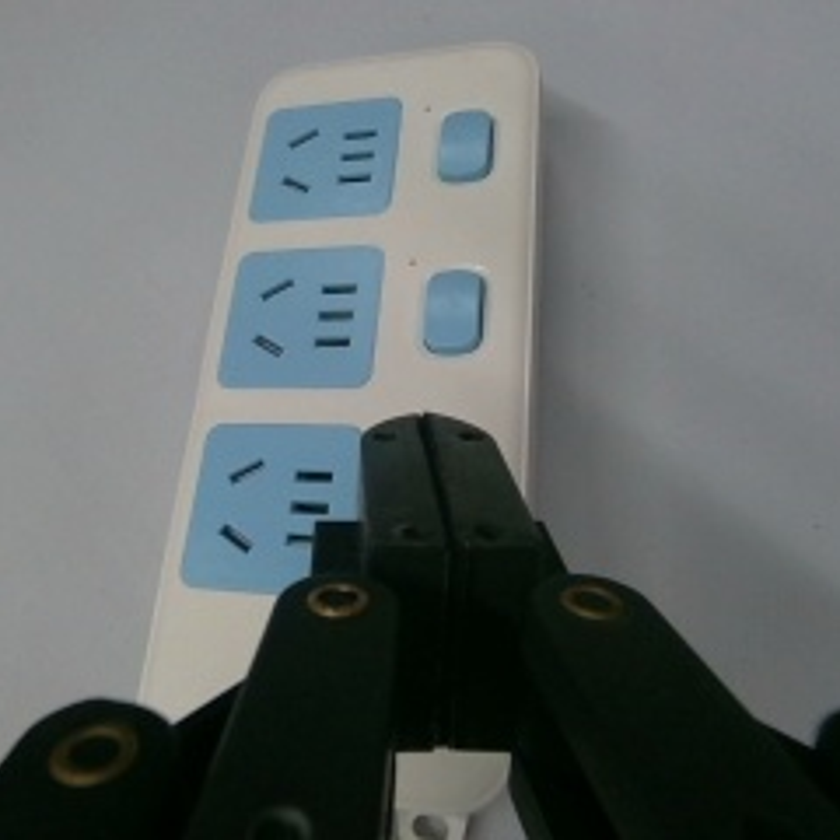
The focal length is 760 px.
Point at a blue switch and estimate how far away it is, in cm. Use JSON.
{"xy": [460, 288], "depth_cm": 15.5}
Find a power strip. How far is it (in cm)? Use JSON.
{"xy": [372, 323], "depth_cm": 15.9}
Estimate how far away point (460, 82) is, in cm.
17.7
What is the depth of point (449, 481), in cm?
8.6
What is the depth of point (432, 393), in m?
0.150
